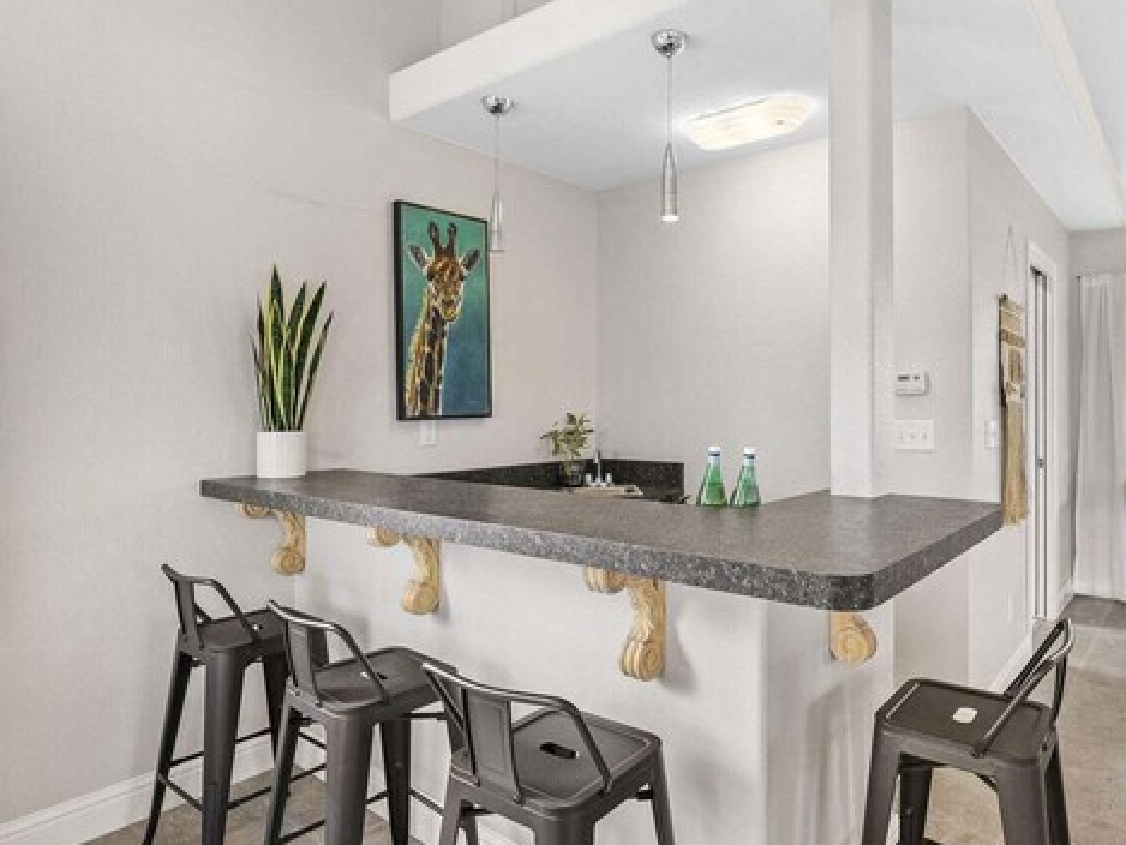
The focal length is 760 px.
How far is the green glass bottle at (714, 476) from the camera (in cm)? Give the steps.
Edge pixels: (712, 445), (711, 507)
True size ≈ 15.3 cm
Size in pixels = √((712 - 711)² + (507 - 445)²) = 62 px
Distance = focal length · true size / size in pixels = 760 · 15.3 / 62 = 187.5 cm
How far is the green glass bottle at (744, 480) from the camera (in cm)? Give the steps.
Edge pixels: (745, 446), (751, 507)
True size ≈ 15.2 cm
Size in pixels = √((751 - 745)² + (507 - 446)²) = 61 px
Distance = focal length · true size / size in pixels = 760 · 15.2 / 61 = 189.4 cm
